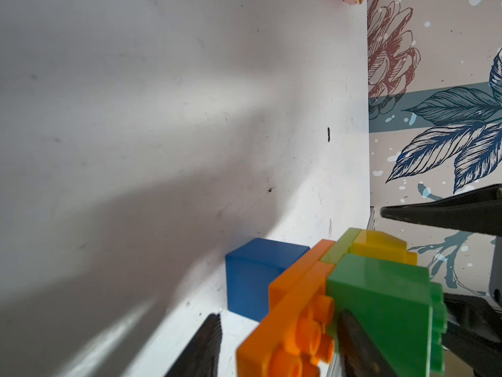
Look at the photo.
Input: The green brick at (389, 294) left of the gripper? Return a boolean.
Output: false
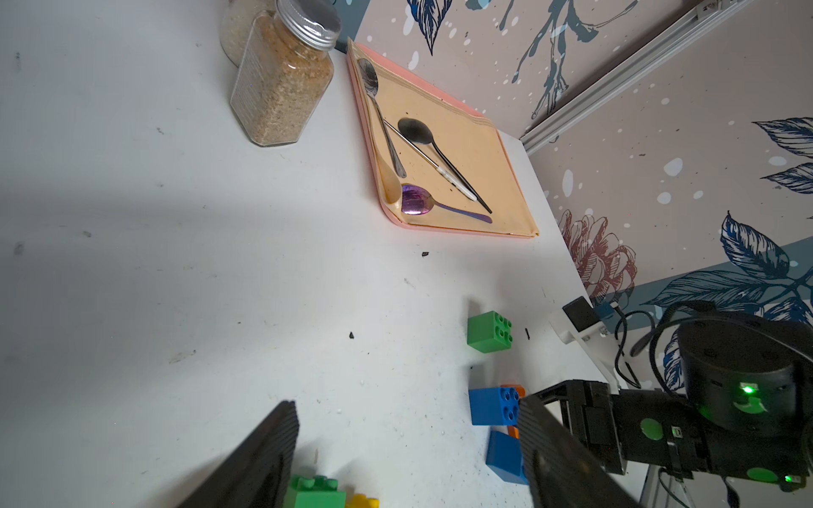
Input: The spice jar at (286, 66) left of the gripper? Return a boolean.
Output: true
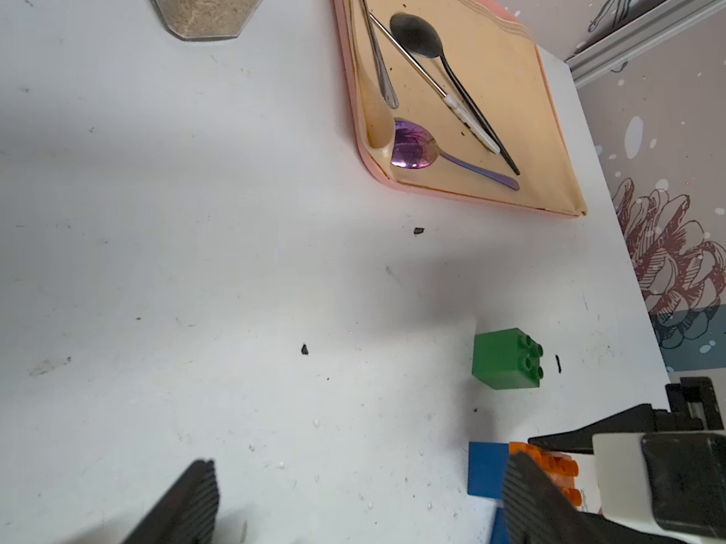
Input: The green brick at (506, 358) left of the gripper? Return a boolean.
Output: false
